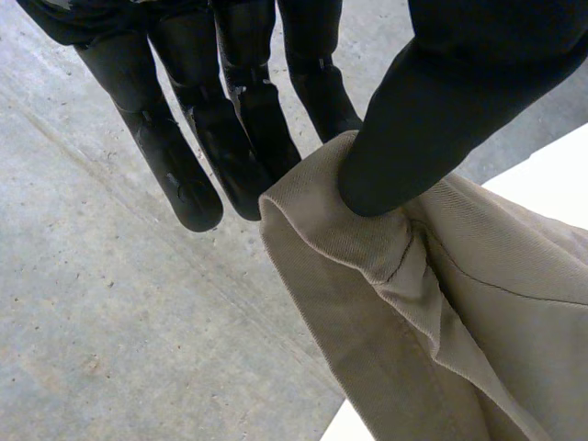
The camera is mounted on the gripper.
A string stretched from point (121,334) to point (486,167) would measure 1003 mm.
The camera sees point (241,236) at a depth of 763 mm.
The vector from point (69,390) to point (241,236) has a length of 401 mm.
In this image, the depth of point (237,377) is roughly 678 mm.
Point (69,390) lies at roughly 599 mm from the camera.
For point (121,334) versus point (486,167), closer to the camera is point (121,334).
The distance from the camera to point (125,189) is 727 mm.
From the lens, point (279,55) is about 939 mm away.
